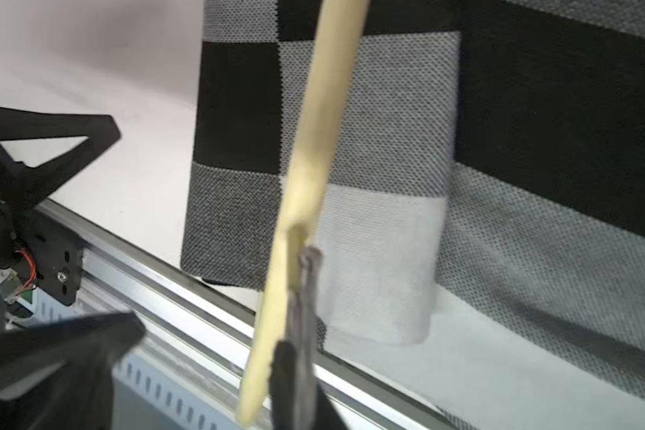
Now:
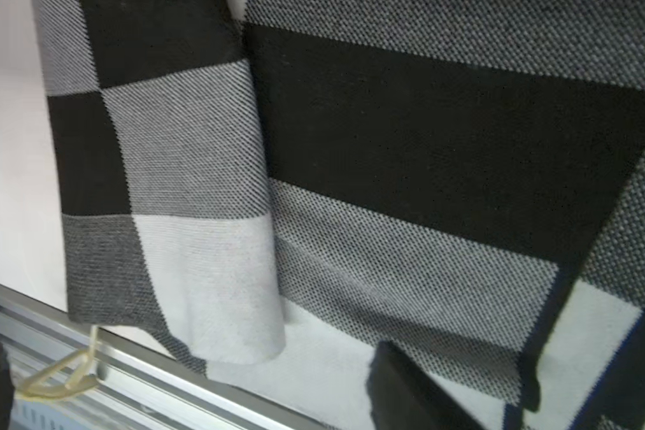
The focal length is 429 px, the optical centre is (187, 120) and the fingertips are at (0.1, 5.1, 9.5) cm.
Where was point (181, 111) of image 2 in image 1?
[367, 75]
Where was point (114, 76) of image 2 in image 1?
[297, 30]
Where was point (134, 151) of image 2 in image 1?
[298, 111]
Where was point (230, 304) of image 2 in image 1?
[388, 282]
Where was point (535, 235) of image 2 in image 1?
out of view
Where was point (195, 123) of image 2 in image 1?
[381, 90]
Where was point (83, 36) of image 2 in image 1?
out of view
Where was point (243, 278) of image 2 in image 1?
[407, 257]
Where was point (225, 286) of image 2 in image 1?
[386, 262]
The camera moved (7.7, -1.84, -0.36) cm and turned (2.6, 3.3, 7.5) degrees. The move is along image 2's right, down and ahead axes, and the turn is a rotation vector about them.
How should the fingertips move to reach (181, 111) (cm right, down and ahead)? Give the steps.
In image 1: (367, 75)
Lens distortion: small
Corrected for the turn = (367, 75) rotated by (-2.6, -3.3, -7.5) degrees = (332, 74)
Disparity in x = 332 - 181 = 151 px
Pixels from centre = 332 - 187 = 145 px
Depth = (focal length · move right - pixels from centre · move ahead) / disparity = (429 · 7.7 - 145 · (-0.36)) / 151 = (3303.3 - (-52.2)) / 151 = 3355.5 / 151 = 22.2 cm
Right of the camera = (x - centre x) · depth / focal length = (181 - 187) · 22.2 / 429 = -0.3 cm
Down from the camera = (y - centre y) · depth / focal length = (111 - 120) · 22.2 / 429 = -0.5 cm
Offset = (right, down, depth) - fingertips = (-0.3, -0.5, 22.2) - (0.1, 5.1, 9.5) = (-0.4, -5.6, 12.7) cm
Is that point where the fingertips would close? no
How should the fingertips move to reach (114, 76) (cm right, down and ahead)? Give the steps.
In image 1: (297, 30)
Lens distortion: small
Corrected for the turn = (297, 30) rotated by (-2.6, -3.3, -7.5) degrees = (259, 39)
Disparity in x = 259 - 114 = 145 px
Pixels from centre = 259 - 187 = 72 px
Depth = (focal length · move right - pixels from centre · move ahead) / disparity = (429 · 7.7 - 72 · (-0.36)) / 145 = (3303.3 - (-25.92)) / 145 = 3329.22 / 145 = 23.0 cm
Right of the camera ≈ -3.9 cm
Down from the camera ≈ -2.2 cm
Offset = (right, down, depth) - fingertips = (-3.9, -2.2, 23.0) - (0.1, 5.1, 9.5) = (-4.0, -7.3, 13.5) cm
Is that point where the fingertips would close? no
